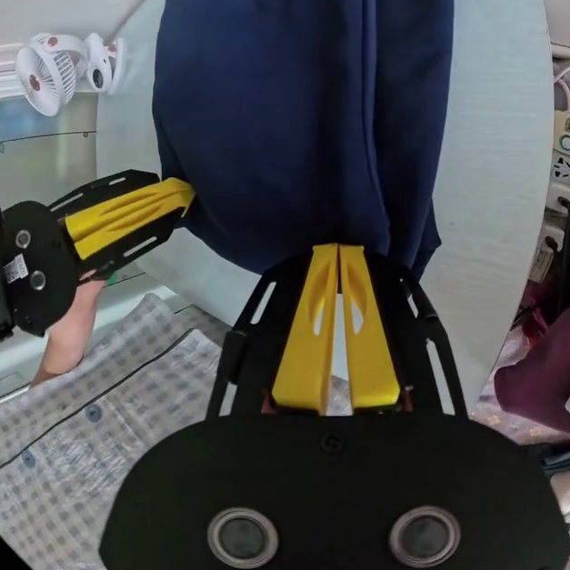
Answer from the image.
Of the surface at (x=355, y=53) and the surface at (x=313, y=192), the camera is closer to the surface at (x=355, y=53).
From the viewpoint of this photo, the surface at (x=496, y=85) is 8.5 centimetres away.
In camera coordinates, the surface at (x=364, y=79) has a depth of 11.0 centimetres.
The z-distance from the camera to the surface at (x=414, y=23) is 8.4 centimetres.
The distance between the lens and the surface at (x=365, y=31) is 9.5 centimetres.
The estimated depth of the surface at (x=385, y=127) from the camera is 12.5 centimetres.
